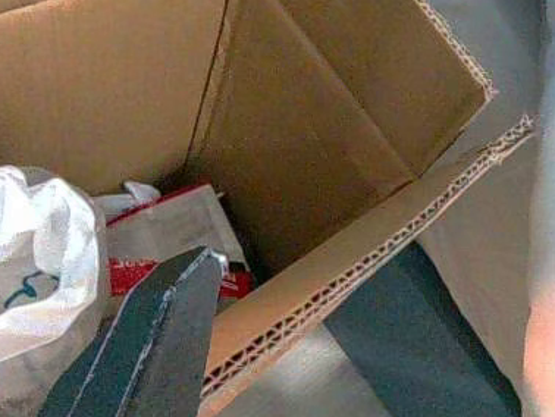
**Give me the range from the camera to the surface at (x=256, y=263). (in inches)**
About 22.6 inches

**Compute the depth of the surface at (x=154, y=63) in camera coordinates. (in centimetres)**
About 40.4 centimetres

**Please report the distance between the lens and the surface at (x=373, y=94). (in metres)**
About 0.332 metres

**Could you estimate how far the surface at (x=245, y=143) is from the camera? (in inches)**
About 18.7 inches

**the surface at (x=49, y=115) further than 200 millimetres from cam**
Yes

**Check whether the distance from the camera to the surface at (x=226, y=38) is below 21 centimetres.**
No

